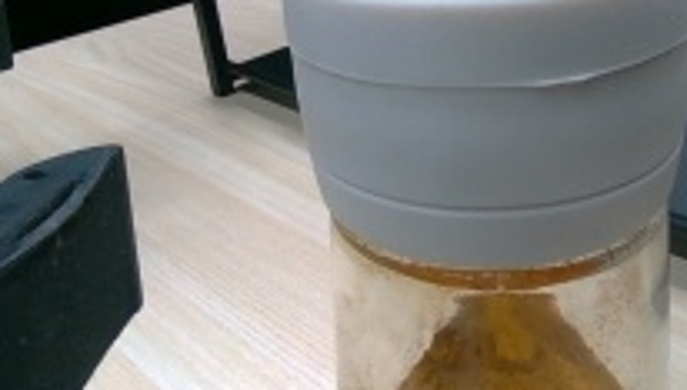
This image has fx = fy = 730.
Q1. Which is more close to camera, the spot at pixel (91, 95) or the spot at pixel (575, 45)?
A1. The spot at pixel (575, 45).

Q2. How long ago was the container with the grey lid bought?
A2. Can't tell from the photo.

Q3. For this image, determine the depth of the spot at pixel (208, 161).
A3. ~0.359 m.

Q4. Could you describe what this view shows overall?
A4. A clear container with a grey lid and an orange-brown powdery substance inside stands on a pale wood-look surface. A dark gripper finger pokes in from the left, and parts of a black frame-like object are visible behind.

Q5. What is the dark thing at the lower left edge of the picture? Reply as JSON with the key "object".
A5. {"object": "gripper finger"}

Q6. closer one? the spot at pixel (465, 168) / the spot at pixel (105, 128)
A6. The spot at pixel (465, 168).

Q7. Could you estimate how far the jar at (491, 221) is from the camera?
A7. ~0.087 m.

